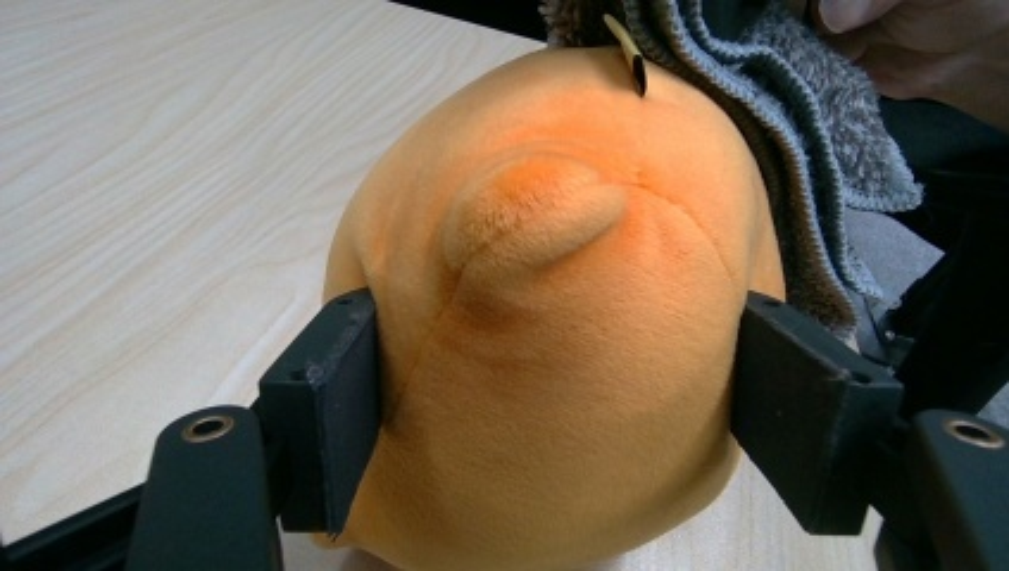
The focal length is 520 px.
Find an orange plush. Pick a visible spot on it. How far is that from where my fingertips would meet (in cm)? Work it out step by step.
Where the fingertips would meet: pixel (551, 315), depth ~ 11.2 cm
Orange plush: pixel (555, 239), depth ~ 6.9 cm
Forward = object depth - fingertip depth = 6.9 - 11.2 = -4.3 cm
Right of the fingertips ~ -0.3 cm
Down from the fingertips ~ -1.3 cm
Straight-line distance = sqrt(forward**2 + right**2 + down**2) = sqrt((-4.3)**2 + (-0.3)**2 + (-1.3)**2) = 4.5 cm
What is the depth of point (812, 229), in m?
0.123
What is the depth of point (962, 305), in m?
0.382
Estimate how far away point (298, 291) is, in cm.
19.8
